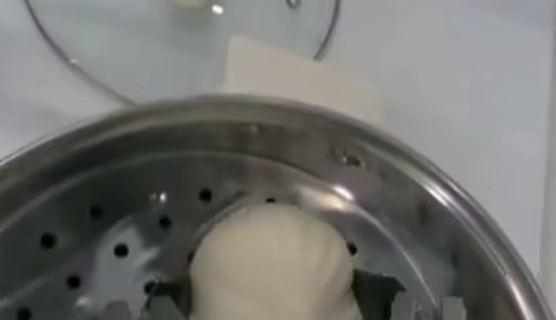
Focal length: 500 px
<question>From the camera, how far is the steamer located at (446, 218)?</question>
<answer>9.6 in</answer>
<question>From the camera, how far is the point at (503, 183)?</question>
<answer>19.4 in</answer>
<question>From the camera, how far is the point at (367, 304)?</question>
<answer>8.3 in</answer>
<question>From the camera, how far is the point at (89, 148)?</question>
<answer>8.6 in</answer>
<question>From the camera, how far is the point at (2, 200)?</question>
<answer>8.1 in</answer>
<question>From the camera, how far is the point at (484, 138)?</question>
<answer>19.5 in</answer>
